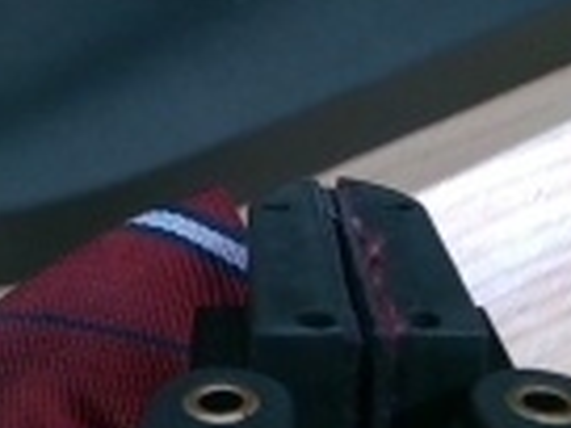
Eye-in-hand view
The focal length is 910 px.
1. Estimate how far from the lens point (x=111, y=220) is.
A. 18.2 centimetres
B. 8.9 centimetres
A
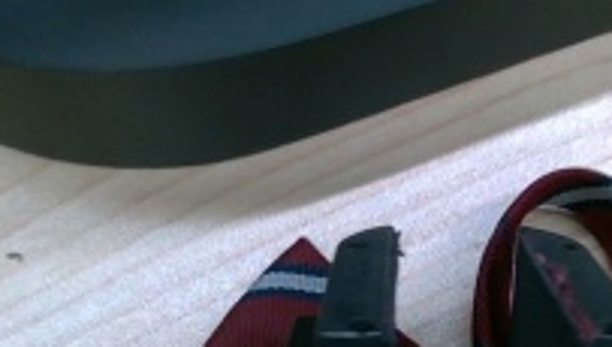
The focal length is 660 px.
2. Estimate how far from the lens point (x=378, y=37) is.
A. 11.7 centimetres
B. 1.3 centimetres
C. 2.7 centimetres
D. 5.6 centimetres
A
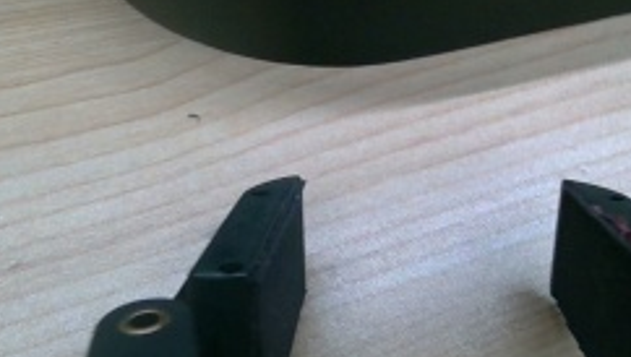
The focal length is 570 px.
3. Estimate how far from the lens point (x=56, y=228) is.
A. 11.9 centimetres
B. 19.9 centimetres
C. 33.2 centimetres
A
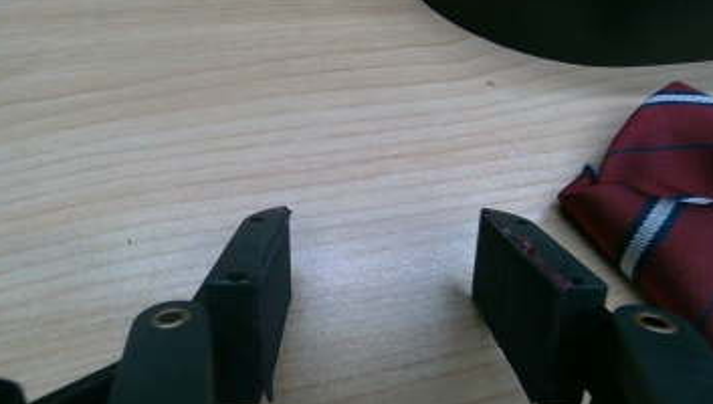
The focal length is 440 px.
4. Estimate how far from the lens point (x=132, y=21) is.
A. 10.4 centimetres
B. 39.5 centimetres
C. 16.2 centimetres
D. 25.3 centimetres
C
